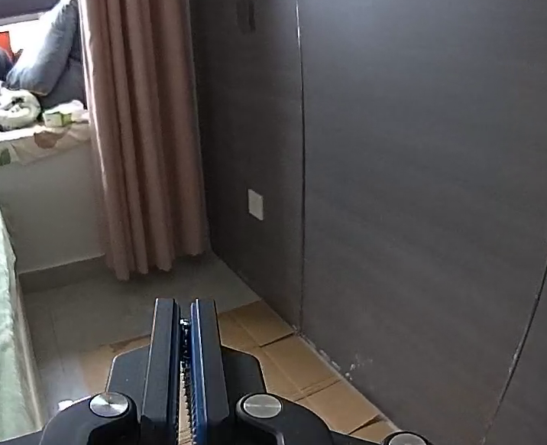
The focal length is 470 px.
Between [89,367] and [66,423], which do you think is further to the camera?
[89,367]

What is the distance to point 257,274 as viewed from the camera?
1.697 m

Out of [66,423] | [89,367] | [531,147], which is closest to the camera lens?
[66,423]

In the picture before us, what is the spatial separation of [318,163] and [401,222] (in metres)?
0.311

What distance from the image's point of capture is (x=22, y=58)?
1.770 metres

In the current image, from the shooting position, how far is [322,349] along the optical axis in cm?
140.9

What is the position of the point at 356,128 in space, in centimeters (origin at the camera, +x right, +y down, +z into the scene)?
(19.6, -21.4, 106.7)

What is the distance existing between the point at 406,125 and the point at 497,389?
1.860 ft

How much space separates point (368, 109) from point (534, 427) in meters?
0.756

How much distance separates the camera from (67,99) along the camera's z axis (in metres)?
1.662

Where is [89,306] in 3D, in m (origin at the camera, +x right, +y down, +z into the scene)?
(-0.679, 0.324, 1.653)

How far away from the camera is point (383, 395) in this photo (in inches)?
46.47

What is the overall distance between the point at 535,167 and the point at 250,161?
1007mm

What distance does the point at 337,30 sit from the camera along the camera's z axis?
1027 millimetres

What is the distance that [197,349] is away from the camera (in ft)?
0.335

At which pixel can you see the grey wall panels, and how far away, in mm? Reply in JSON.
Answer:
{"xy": [446, 156], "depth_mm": 858}

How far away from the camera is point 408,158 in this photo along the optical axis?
0.950 meters

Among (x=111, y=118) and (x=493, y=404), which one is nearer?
(x=493, y=404)
